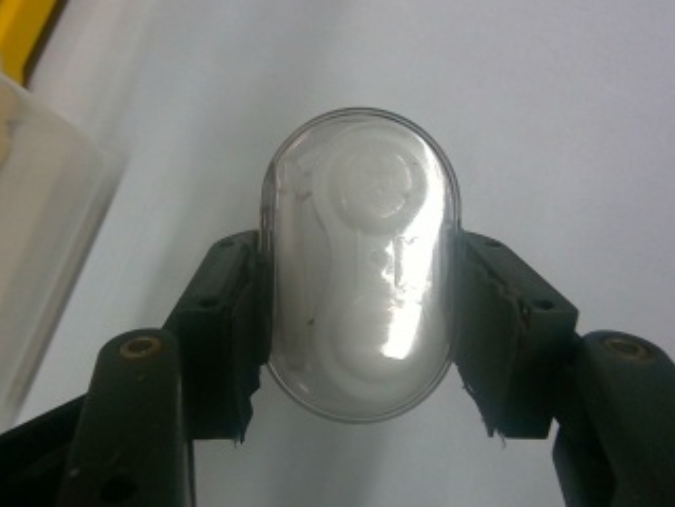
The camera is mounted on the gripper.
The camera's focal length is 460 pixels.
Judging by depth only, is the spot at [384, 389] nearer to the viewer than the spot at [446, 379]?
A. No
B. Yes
B.
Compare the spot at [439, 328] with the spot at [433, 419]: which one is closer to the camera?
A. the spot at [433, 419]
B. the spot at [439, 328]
B.
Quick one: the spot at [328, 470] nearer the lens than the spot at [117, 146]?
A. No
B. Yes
B.
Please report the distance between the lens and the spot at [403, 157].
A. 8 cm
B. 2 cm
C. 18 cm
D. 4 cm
A.
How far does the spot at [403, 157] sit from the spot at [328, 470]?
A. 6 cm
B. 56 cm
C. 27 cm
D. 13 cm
D.
